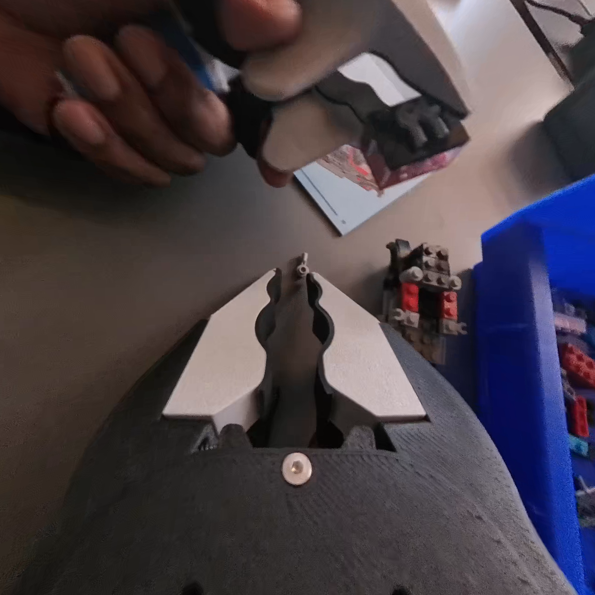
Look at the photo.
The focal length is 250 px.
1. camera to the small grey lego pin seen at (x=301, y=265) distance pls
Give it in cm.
~15.6 cm
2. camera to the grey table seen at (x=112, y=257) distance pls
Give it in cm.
~14.0 cm
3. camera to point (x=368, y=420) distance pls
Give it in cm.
~6.5 cm
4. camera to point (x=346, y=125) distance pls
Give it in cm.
~12.3 cm
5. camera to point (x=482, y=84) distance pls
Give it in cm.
~23.2 cm
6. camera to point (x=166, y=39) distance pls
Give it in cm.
~9.7 cm
